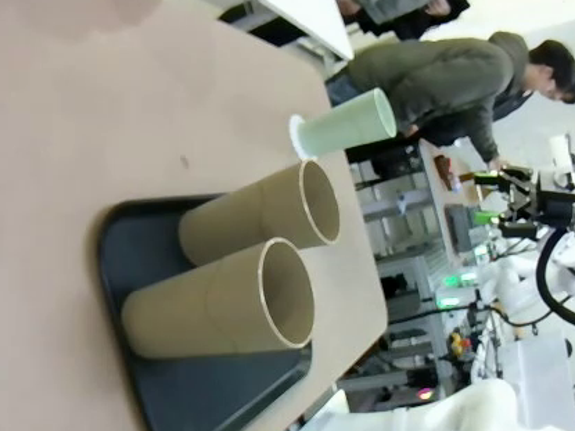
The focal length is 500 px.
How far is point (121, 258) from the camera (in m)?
0.42
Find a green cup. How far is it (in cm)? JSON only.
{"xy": [359, 122], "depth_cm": 74.4}
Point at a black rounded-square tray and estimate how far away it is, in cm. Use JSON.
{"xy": [196, 403], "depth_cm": 46.3}
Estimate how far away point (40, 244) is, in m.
0.36
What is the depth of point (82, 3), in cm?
43.6
